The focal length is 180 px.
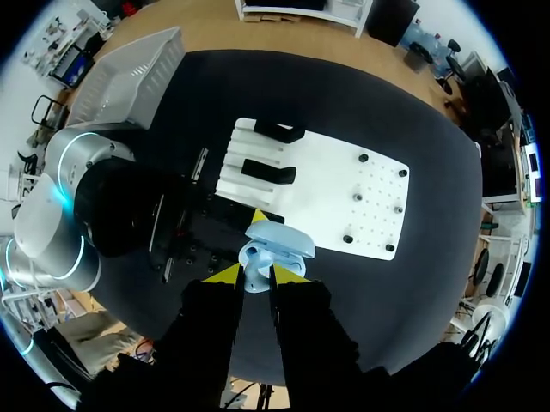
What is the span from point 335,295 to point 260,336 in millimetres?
144

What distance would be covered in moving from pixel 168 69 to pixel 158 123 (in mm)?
122

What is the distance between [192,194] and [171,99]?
262mm

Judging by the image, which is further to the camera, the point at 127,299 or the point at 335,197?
the point at 127,299

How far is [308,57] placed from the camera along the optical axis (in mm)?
264

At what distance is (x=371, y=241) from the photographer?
0.771 ft

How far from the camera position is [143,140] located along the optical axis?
0.280 meters

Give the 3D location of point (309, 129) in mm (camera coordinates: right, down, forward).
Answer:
(70, -108, 255)

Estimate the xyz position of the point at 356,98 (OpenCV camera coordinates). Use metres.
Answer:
(0.162, -0.179, 0.251)

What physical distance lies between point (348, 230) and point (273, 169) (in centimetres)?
13.7

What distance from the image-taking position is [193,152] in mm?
268

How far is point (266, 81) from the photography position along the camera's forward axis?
266 mm

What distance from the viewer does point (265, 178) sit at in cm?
23.1

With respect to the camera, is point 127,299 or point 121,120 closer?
point 121,120

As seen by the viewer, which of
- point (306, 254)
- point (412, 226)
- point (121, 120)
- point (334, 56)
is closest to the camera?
point (306, 254)

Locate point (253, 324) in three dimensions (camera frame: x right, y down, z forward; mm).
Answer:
(-17, 203, 248)

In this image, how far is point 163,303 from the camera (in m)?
0.261

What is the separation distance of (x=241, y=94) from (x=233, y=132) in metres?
0.077

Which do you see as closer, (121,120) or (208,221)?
(208,221)

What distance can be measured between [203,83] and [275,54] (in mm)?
151

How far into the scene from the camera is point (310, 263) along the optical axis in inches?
9.66

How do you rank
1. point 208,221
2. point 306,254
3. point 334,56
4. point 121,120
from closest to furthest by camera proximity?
point 306,254 < point 208,221 < point 121,120 < point 334,56

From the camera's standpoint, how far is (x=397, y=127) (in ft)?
0.794
